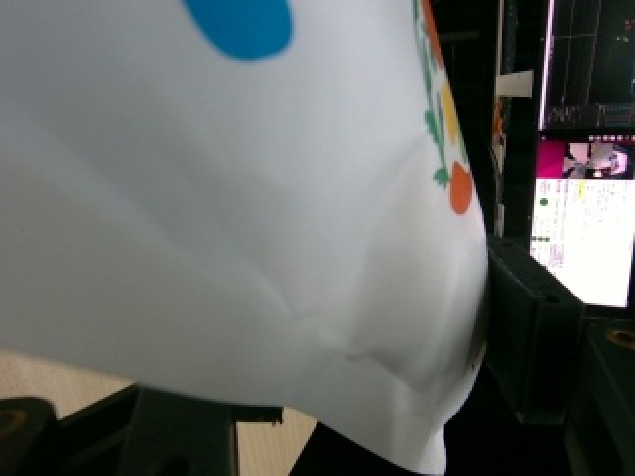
Comparing the spot at pixel (x=558, y=169) and the spot at pixel (x=512, y=32), the more distant object is the spot at pixel (x=558, y=169).
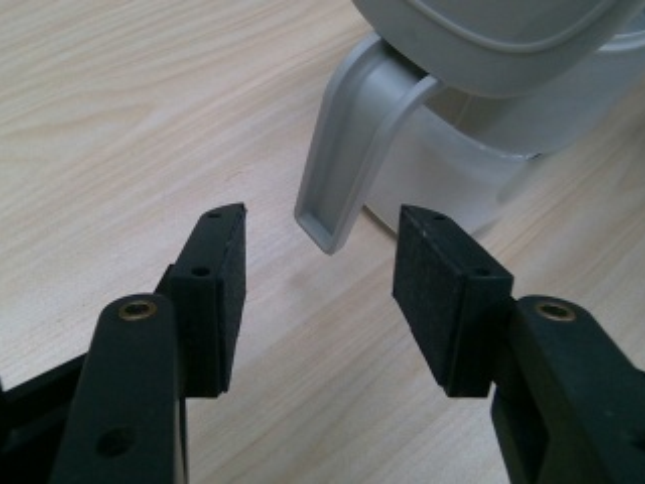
Comparing the spot at pixel (x=11, y=416) and the spot at pixel (x=281, y=406), the more distant object is the spot at pixel (x=281, y=406).
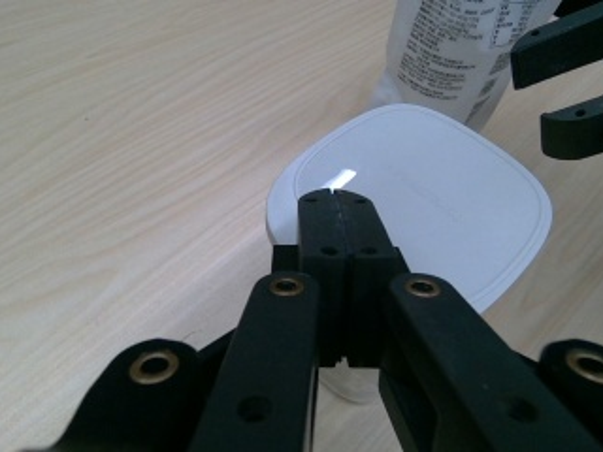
Comparing the spot at pixel (x=76, y=159) and the spot at pixel (x=368, y=85), the more distant object is the spot at pixel (x=368, y=85).
